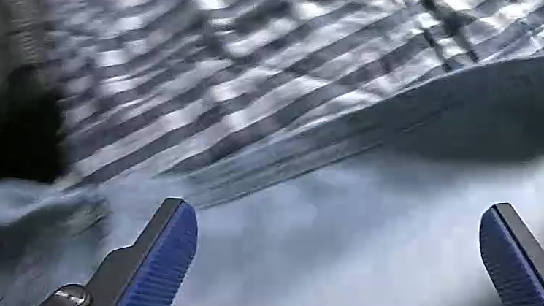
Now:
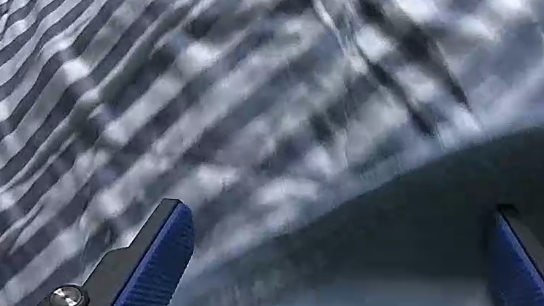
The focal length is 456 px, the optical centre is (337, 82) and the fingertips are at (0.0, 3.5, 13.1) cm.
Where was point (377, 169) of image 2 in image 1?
[412, 86]
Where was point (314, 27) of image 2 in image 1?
[391, 5]
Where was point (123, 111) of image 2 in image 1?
[248, 36]
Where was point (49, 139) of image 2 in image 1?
[177, 47]
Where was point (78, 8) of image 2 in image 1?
out of view
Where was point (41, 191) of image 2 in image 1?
[161, 82]
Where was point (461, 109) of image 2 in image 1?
[472, 62]
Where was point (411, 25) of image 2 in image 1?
[451, 13]
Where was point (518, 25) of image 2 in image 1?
[516, 25]
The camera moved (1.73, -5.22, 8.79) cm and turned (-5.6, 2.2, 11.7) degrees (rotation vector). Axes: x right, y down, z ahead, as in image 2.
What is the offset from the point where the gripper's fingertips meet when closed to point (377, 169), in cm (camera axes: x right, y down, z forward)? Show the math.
Same point in image 1: (412, 86)
Lens distortion: small
Corrected for the turn = (412, 86) rotated by (5.6, -2.2, -11.7) degrees = (389, 28)
Disparity in y = 28 - 169 = -141 px
Pixels from centre = 28 - 82 = -54 px
Depth = (focal length * move down - pixels from centre * move ahead) / disparity = (456 * (-5.22) - (-54) * 8.79) / (-141) = (-2380.32 - (-474.66)) / (-141) = -1905.66 / (-141) = 13.5 cm
Right of the camera = (x - centre x) * depth / focal length = (377 - 337) * 13.5 / 456 = 1.2 cm
Down from the camera = (y - centre y) * depth / focal length = (169 - 82) * 13.5 / 456 = 2.6 cm
From the fingertips = (right, down, depth) - fingertips = (1.2, 2.6, 13.5) - (0.0, 3.5, 13.1) = (1.2, -0.9, 0.4) cm
Would the fingertips close on that exact spot? maybe
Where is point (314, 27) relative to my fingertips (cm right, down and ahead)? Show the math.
Same point in image 1: (391, 5)
Lens distortion: small
Corrected for the turn = (391, 5) rotated by (5.6, -2.2, -11.7) degrees = (353, -49)
Disparity in y = -49 - 27 = -76 px
Pixels from centre = -49 - 82 = -131 px
Depth = (focal length * move down - pixels from centre * move ahead) / disparity = (456 * (-5.22) - (-131) * 8.79) / (-76) = (-2380.32 - (-1151.49)) / (-76) = -1228.83 / (-76) = 16.2 cm
Right of the camera = (x - centre x) * depth / focal length = (314 - 337) * 16.2 / 456 = -0.8 cm
Down from the camera = (y - centre y) * depth / focal length = (27 - 82) * 16.2 / 456 = -2.0 cm
From the fingertips = (right, down, depth) - fingertips = (-0.8, -2.0, 16.2) - (0.0, 3.5, 13.1) = (-0.8, -5.5, 3.1) cm
Would the fingertips close on that exact spot? no
